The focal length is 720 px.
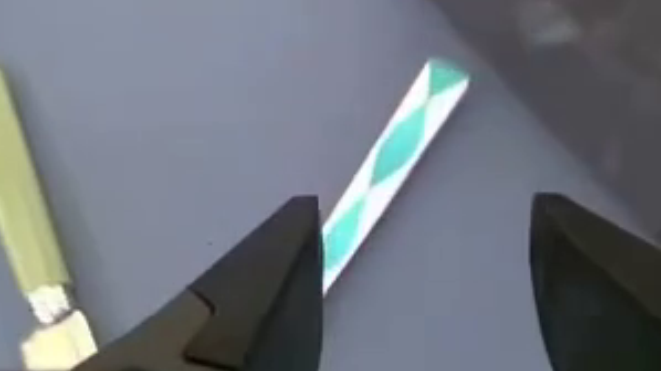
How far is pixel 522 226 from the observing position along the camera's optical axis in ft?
0.67

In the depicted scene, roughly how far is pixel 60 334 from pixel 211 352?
6.31 inches

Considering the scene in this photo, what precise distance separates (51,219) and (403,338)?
112mm

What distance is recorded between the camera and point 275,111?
0.762ft

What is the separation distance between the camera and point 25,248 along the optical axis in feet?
0.71

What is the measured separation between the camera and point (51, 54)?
254 millimetres

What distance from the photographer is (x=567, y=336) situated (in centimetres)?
9.2

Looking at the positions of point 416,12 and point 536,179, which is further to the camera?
point 416,12

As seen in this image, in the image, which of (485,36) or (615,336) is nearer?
(615,336)

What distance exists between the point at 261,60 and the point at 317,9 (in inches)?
1.09

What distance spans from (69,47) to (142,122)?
4.6 cm

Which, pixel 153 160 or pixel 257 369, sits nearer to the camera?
pixel 257 369

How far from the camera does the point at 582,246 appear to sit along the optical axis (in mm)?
86

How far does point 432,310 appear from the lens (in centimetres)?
19.8

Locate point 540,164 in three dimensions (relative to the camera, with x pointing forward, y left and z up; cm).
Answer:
(21.2, -6.3, 0.6)

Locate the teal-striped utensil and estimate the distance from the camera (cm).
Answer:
[390, 171], 20.8 cm

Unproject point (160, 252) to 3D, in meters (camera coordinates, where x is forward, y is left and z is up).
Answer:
(0.216, 0.050, -0.019)

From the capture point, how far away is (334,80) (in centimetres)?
23.4
